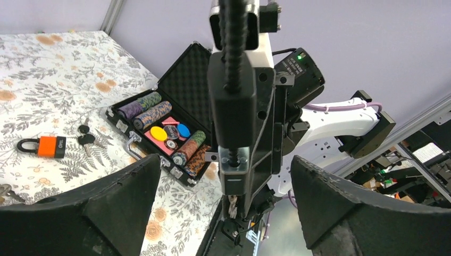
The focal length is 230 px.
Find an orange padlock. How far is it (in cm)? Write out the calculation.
Position in the image: (50, 149)
Edges: (41, 136), (41, 156)
Apparent size = 156 - 136 = 20 px
Real size ~ 4.0 cm
Depth = focal length * real size / apparent size = 230 * 4.0 / 20 = 46.0 cm
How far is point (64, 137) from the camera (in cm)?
46.4
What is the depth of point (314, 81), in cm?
27.3
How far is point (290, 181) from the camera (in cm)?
57.0
